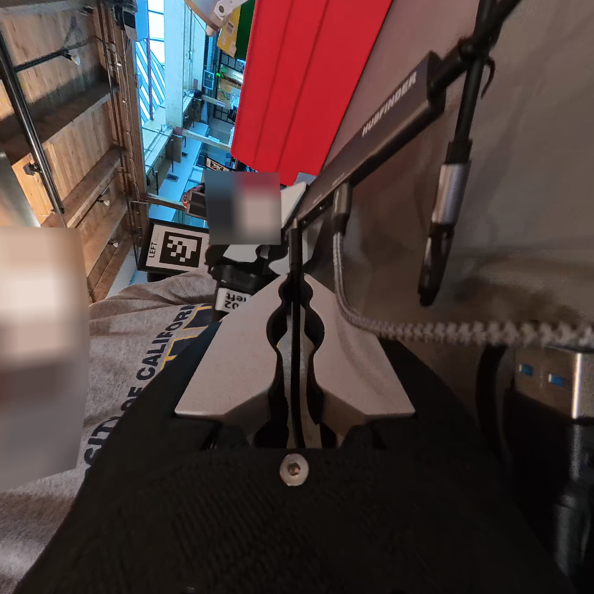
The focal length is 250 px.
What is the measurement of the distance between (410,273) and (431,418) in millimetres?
88

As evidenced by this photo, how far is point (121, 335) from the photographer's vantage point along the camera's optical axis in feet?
1.10

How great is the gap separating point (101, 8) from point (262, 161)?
6686mm

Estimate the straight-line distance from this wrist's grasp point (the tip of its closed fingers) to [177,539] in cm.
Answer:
12.6

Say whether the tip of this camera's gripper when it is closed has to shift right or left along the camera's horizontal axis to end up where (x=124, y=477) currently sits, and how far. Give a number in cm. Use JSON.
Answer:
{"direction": "left", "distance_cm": 3.6}

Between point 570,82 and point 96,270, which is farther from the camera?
point 96,270

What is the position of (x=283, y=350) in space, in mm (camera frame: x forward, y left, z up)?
(277, 15, -60)

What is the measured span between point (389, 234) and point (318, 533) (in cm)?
15.0

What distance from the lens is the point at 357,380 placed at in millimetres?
73

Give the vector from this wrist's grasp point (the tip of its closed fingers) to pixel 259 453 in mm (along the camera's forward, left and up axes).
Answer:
(-100, 8, -47)

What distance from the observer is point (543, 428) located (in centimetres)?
6.7

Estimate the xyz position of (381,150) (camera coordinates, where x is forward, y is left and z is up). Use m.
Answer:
(0.089, -0.030, 0.052)

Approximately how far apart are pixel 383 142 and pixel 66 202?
5.71m

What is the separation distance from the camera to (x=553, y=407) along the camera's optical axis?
6.6 cm

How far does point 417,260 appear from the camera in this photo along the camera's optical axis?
0.433 ft

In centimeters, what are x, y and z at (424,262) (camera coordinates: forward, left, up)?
(9.7, -5.0, 1.4)

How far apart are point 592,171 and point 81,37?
6626mm

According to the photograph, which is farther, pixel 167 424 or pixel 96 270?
pixel 96 270

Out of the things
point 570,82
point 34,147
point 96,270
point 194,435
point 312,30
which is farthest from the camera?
point 96,270

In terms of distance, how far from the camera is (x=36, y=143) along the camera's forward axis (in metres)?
2.97

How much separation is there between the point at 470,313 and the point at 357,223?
11.6 centimetres

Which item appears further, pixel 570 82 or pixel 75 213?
pixel 75 213

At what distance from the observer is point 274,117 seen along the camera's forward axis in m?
0.24

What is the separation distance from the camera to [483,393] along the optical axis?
9.2cm

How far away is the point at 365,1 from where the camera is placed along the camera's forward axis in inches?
7.54

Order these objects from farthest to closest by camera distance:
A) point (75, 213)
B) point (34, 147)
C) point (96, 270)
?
point (96, 270)
point (75, 213)
point (34, 147)

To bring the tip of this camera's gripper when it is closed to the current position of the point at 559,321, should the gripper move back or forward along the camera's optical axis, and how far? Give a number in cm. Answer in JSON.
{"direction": "back", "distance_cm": 7.8}
